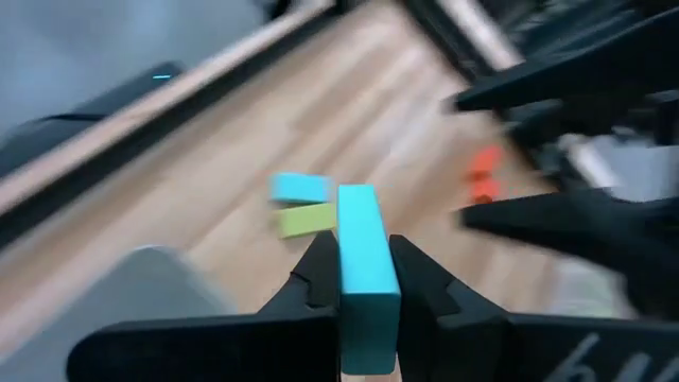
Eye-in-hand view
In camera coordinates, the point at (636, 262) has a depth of 121 millimeters.
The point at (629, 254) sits 122 millimeters from the camera.
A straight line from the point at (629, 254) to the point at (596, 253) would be 10 millimeters long.
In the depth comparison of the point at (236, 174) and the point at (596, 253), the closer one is the point at (596, 253).
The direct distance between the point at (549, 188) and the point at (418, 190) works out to 313 millimeters.
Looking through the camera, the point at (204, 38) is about 1333 millimeters away.
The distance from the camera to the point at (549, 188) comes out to 630 millimeters.
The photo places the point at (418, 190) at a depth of 481 millimeters.
